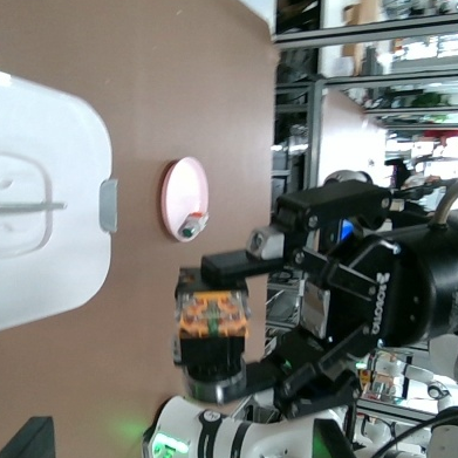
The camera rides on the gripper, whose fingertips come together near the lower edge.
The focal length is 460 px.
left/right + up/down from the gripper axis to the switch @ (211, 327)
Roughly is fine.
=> 1cm to the right / 4cm up
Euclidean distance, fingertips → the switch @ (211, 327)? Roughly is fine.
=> about 5cm
